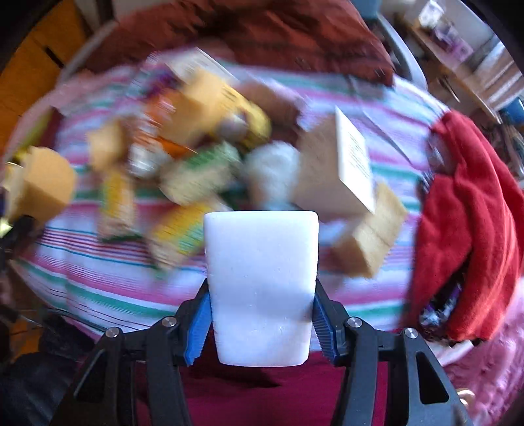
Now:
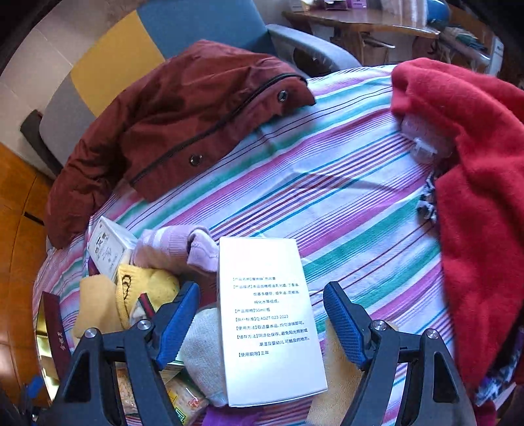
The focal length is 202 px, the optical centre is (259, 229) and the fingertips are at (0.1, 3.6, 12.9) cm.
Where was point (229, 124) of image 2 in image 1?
[335, 60]
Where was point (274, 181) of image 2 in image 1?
[348, 108]
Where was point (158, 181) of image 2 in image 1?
[262, 56]
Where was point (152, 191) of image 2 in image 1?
[251, 58]
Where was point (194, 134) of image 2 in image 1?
[309, 48]
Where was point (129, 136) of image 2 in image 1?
[262, 16]
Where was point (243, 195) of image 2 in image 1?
[324, 102]
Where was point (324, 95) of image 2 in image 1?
[397, 89]
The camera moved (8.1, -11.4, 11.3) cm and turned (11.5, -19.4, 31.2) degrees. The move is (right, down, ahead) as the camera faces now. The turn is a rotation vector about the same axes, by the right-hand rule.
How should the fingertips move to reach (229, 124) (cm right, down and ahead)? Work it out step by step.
Match in image 1: (335, 60)
Lens distortion: too large to triangulate
Depth by eye ≈ 20.5 cm
Right of the camera ≈ -3.3 cm
Down from the camera ≈ -11.8 cm
Offset = (right, down, depth) − fingertips = (-3.3, -11.8, 20.5) − (0.1, 3.6, 12.9) = (-3.4, -15.4, 7.6) cm
Between the fingers? no
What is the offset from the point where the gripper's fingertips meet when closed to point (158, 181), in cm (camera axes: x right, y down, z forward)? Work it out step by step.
Match in image 1: (262, 56)
Lens distortion: too large to triangulate
Depth by eye ≈ 22.1 cm
Right of the camera ≈ -12.4 cm
Down from the camera ≈ -5.9 cm
Offset = (right, down, depth) − fingertips = (-12.4, -5.9, 22.1) − (0.1, 3.6, 12.9) = (-12.5, -9.5, 9.2) cm
Between the fingers? no
